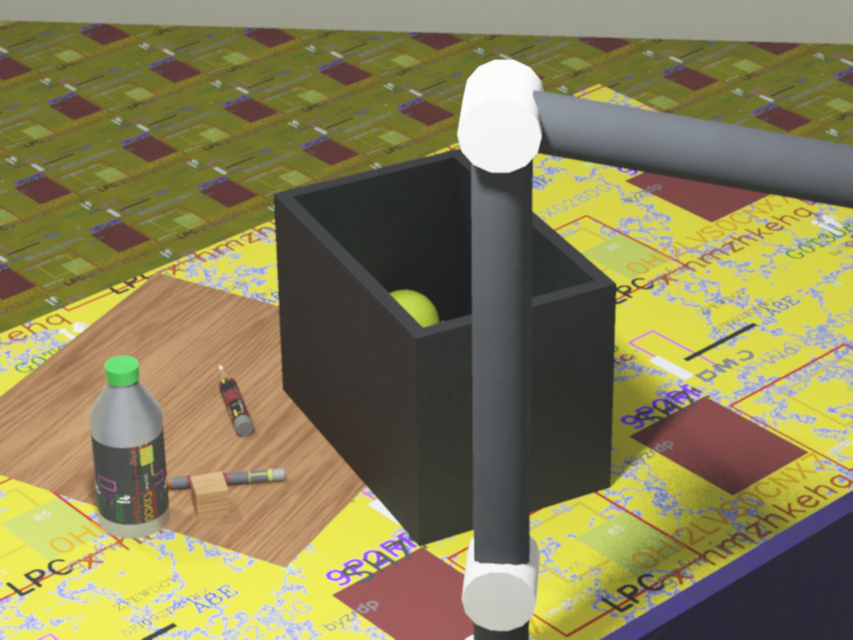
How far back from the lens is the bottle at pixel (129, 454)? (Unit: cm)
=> 227
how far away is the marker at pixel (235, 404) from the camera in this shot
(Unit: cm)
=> 248
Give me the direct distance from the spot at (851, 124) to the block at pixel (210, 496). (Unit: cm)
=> 293
